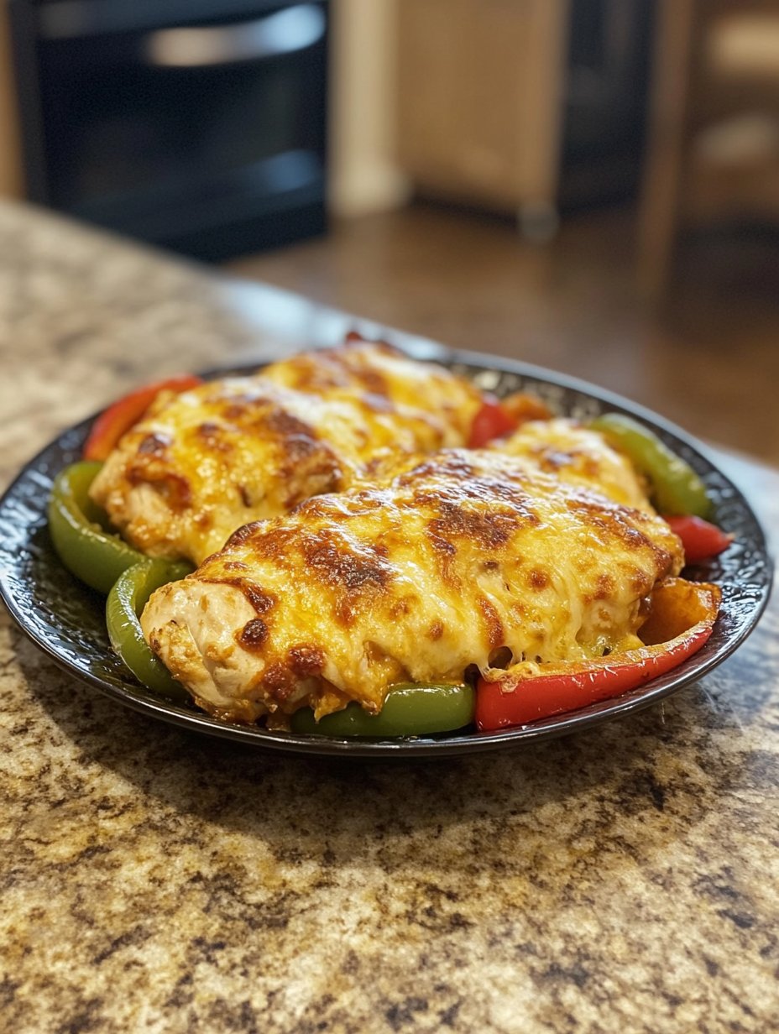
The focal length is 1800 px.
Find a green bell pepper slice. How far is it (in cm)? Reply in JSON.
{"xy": [399, 713], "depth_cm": 53.9}
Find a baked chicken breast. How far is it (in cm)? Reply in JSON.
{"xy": [410, 589], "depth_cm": 54.6}
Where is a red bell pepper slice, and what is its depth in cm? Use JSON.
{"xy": [613, 671], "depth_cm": 55.4}
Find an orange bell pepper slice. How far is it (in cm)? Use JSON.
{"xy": [129, 414], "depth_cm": 71.4}
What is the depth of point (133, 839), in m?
0.550
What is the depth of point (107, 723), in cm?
60.2
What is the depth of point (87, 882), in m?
0.533
